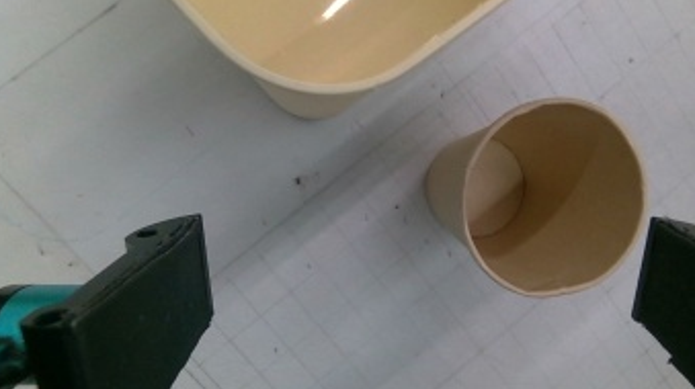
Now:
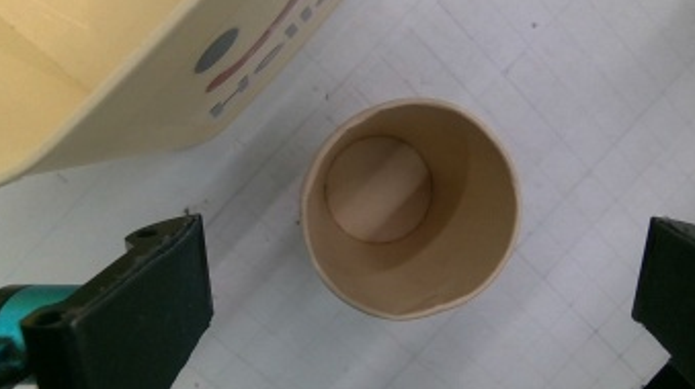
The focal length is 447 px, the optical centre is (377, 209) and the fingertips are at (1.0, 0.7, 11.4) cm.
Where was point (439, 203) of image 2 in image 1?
[533, 206]
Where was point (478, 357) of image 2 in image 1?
[538, 360]
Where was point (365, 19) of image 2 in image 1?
[487, 31]
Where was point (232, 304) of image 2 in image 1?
[323, 275]
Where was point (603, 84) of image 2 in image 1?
[683, 123]
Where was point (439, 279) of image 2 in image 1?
[552, 268]
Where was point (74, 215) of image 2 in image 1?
[194, 168]
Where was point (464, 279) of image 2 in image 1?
[580, 269]
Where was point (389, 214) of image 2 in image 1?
[482, 211]
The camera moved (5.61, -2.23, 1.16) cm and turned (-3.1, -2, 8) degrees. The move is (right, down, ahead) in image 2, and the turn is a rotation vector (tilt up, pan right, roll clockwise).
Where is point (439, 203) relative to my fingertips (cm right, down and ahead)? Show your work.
In image 1: (533, 206)
Lens distortion: small
Corrected for the turn = (533, 206) rotated by (3.1, 2, -8) degrees = (548, 159)
Parallax in x = 548 − 439 = 109 px
Pixels from centre = 548 − 377 = 171 px
Depth = (focal length × move right − pixels from centre × move ahead) / parallax = (447 × 5.61 − 171 × 1.16) / 109 = (2507.67 − 198.36) / 109 = 2309.31 / 109 = 21.2 cm
Right of the camera = (x − centre x) × depth / focal length = (439 − 377) × 21.2 / 447 = 2.9 cm
Down from the camera = (y − centre y) × depth / focal length = (203 − 209) × 21.2 / 447 = -0.3 cm
Offset = (right, down, depth) − fingertips = (2.9, -0.3, 21.2) − (1.0, 0.7, 11.4) = (1.9, -1.0, 9.8) cm
Would closing now pinch that exact spot? no
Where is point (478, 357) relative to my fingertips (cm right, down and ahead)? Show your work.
In image 1: (538, 360)
Lens distortion: small
Corrected for the turn = (538, 360) rotated by (3.1, 2, -8) degrees = (571, 311)
Parallax in x = 571 − 478 = 93 px
Pixels from centre = 571 − 377 = 194 px
Depth = (focal length × move right − pixels from centre × move ahead) / parallax = (447 × 5.61 − 194 × 1.16) / 93 = (2507.67 − 225.04) / 93 = 2282.63 / 93 = 24.5 cm
Right of the camera = (x − centre x) × depth / focal length = (478 − 377) × 24.5 / 447 = 5.5 cm
Down from the camera = (y − centre y) × depth / focal length = (357 − 209) × 24.5 / 447 = 8.1 cm
Offset = (right, down, depth) − fingertips = (5.5, 8.1, 24.5) − (1.0, 0.7, 11.4) = (4.5, 7.4, 13.1) cm
Would closing now pinch that exact spot? no
